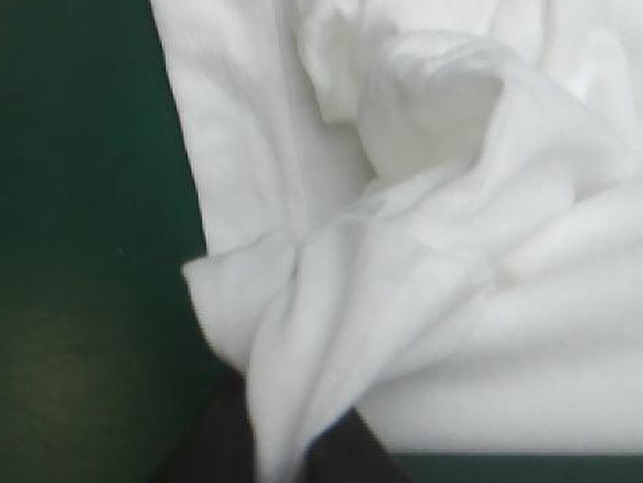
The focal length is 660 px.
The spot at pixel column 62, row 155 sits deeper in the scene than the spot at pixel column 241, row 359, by 11.4cm.
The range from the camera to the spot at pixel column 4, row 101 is 22.5cm.
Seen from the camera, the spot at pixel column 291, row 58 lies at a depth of 20.6cm.
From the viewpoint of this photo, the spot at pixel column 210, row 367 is 22.4cm away.
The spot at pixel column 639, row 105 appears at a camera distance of 20.2cm.
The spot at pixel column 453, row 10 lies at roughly 19.7cm from the camera.
